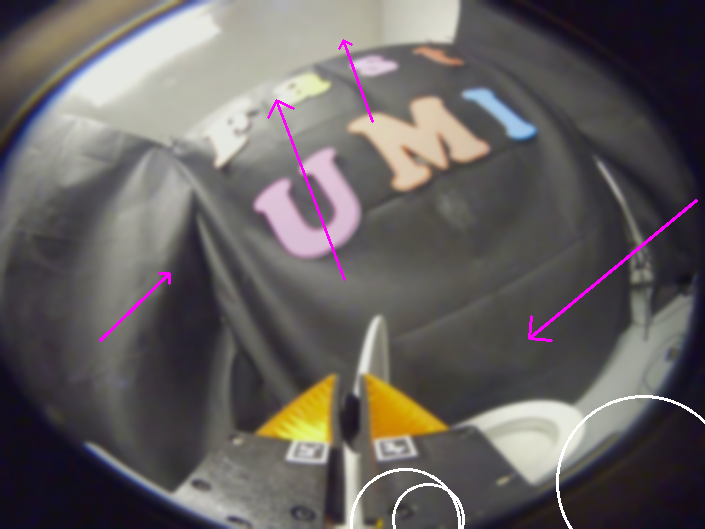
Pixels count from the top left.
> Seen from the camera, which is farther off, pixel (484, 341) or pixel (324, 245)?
pixel (324, 245)
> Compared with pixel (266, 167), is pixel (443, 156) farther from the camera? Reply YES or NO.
NO
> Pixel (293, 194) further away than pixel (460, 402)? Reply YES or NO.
YES
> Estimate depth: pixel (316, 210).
~659 mm
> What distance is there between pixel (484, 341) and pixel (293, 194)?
~714 mm
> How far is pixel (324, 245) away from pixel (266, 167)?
~408 mm
